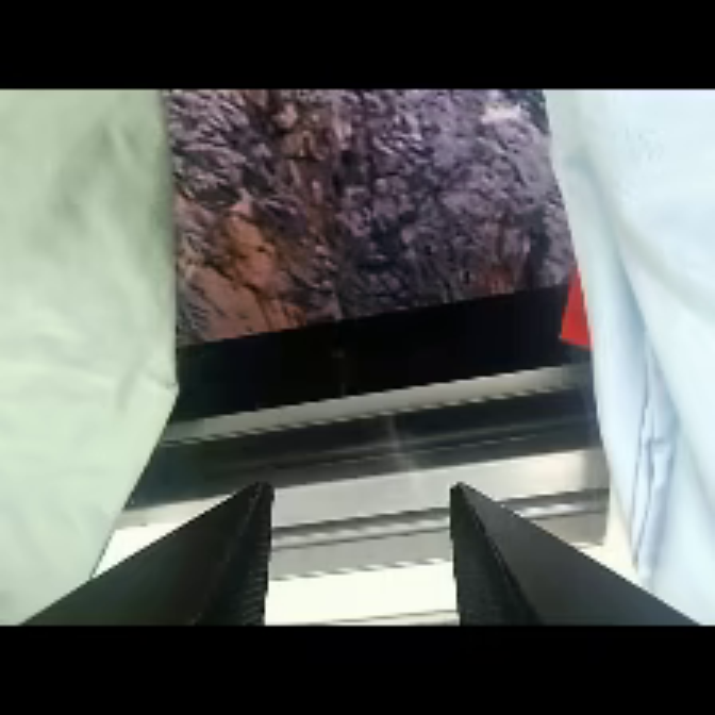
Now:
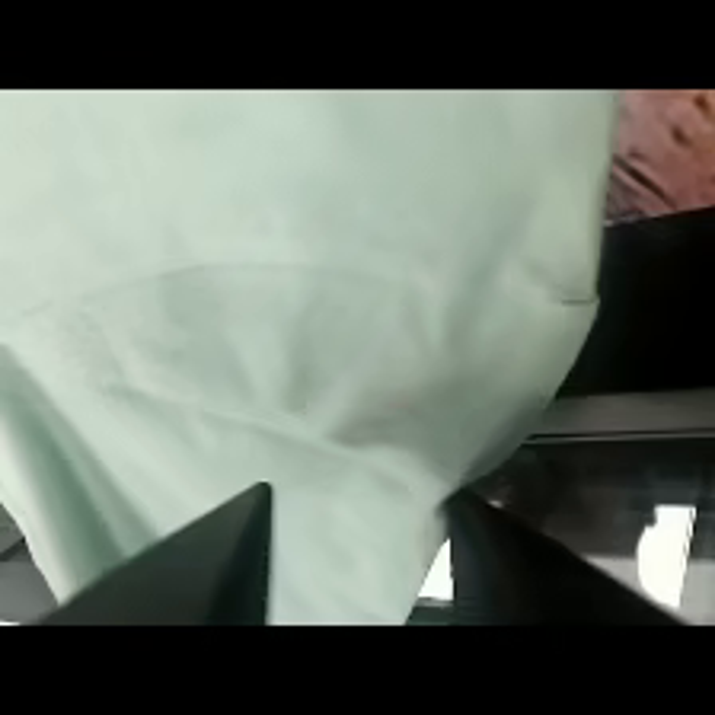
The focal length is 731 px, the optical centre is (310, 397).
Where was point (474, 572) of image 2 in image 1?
on the gripper
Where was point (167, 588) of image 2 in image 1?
on the gripper
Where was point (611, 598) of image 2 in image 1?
on the gripper
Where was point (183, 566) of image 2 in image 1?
on the gripper
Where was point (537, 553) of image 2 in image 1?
on the gripper
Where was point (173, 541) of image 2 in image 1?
on the gripper
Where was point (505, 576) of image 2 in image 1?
on the gripper
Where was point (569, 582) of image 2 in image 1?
on the gripper
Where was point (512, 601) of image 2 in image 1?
on the gripper
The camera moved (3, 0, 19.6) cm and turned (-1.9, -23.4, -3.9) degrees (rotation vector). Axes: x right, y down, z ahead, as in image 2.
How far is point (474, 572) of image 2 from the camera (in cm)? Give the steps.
In image 1: it moves with the camera, so can't triangulate
Estimated depth ≈ 14.2 cm
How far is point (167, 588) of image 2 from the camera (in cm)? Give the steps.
In image 1: it moves with the camera, so can't triangulate
Estimated depth ≈ 10.9 cm
